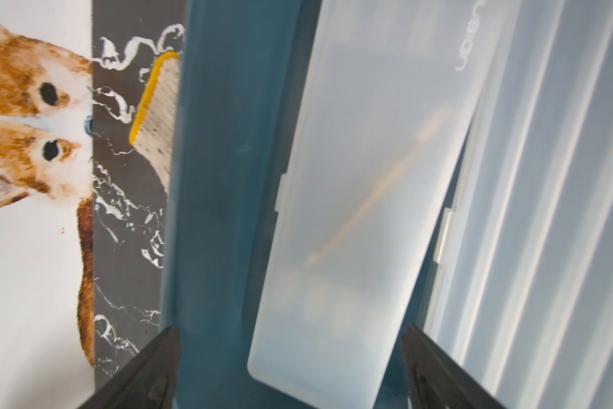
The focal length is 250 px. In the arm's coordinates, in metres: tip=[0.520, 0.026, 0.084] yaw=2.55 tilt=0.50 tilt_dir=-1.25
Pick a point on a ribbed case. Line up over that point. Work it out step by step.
Ribbed case: pixel (549, 197)
Going straight down, the gripper lands at: (333, 270)
Gap right in the picture: about 0.087 m
Gap up in the picture: about 0.049 m
Picture right, in the arm's axes = (cos(yaw), sin(yaw)) = (cos(2.55), sin(2.55)) = (-0.830, 0.558)
Picture up, in the arm's axes = (-sin(yaw), cos(yaw)) = (-0.558, -0.830)
Move = gap right * picture right + gap up * picture up = 0.087 * (-0.830, 0.558) + 0.049 * (-0.558, -0.830) = (-0.100, 0.008) m
Goal = tip + move = (0.520, 0.026) + (-0.100, 0.008) = (0.420, 0.034) m
Distance to move = sqrt((-0.100)^2 + 0.008^2) = 0.100 m
Lined up before moving (within 0.02 m)? 0.100 >= 0.02, so no
